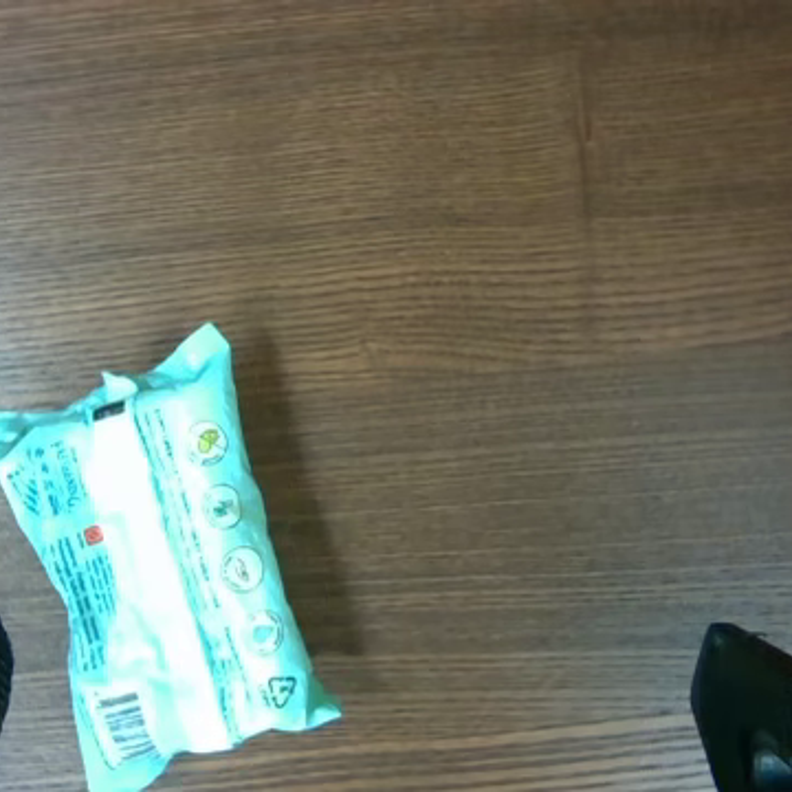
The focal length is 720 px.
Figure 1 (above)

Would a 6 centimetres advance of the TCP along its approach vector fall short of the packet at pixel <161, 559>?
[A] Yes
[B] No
[A]
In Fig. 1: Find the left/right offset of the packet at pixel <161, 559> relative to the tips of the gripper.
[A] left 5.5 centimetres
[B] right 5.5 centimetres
[A]
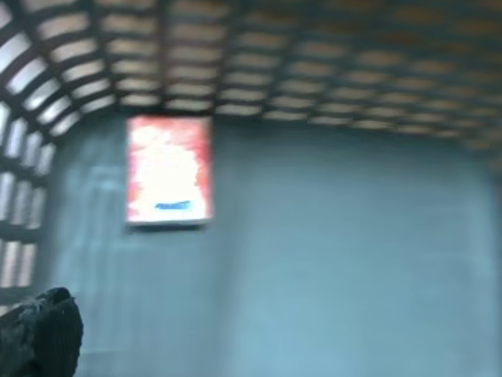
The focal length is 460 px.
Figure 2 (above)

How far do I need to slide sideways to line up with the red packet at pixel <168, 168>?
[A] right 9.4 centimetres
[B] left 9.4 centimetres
[B]
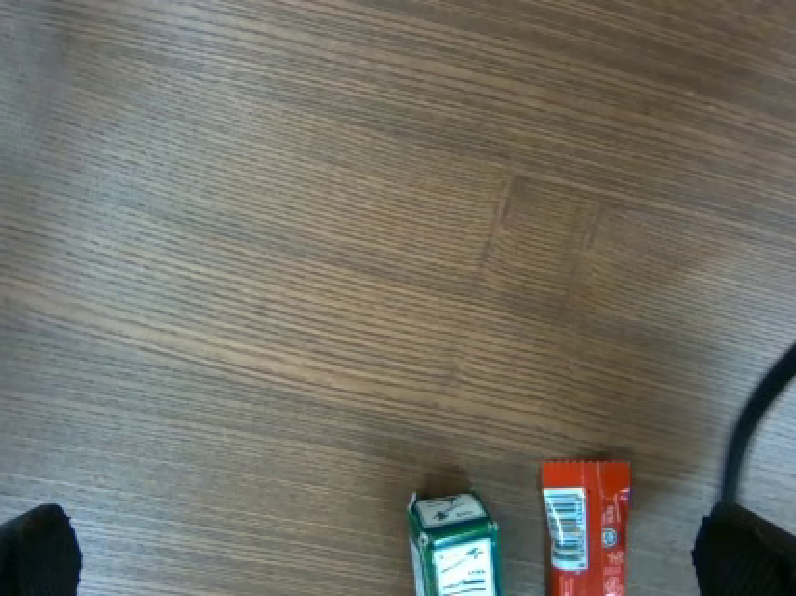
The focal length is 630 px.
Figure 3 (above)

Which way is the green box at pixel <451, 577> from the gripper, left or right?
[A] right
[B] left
[A]
